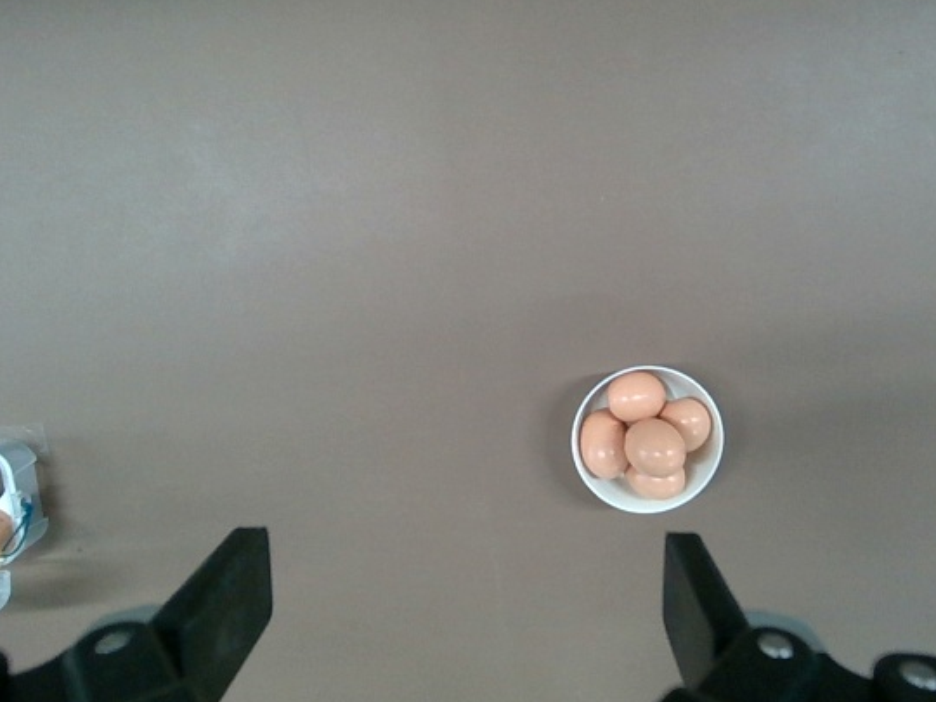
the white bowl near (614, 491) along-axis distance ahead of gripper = 35.8 centimetres
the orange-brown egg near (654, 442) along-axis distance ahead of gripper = 32.4 centimetres
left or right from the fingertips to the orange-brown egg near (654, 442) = right
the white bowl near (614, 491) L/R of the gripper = right
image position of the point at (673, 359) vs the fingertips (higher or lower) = higher
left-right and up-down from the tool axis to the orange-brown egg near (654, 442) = right by 11.5 centimetres; down by 8.2 centimetres
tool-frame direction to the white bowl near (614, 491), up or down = down
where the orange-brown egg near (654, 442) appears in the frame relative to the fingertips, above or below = above
